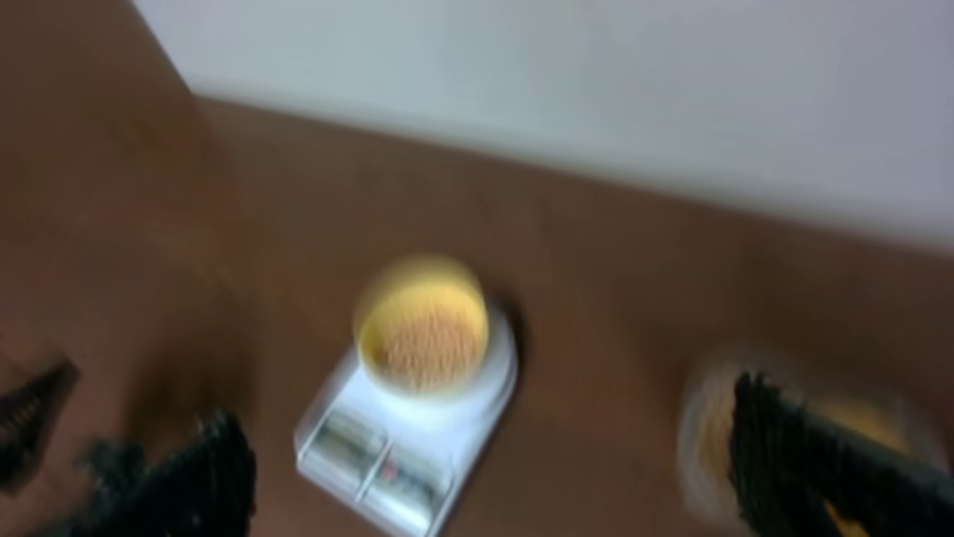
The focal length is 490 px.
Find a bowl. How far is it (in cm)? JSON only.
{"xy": [425, 285], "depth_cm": 46.4}
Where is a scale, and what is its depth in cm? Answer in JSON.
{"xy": [389, 446], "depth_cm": 43.5}
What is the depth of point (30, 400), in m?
0.334
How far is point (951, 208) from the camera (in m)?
0.492
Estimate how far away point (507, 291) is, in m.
0.554
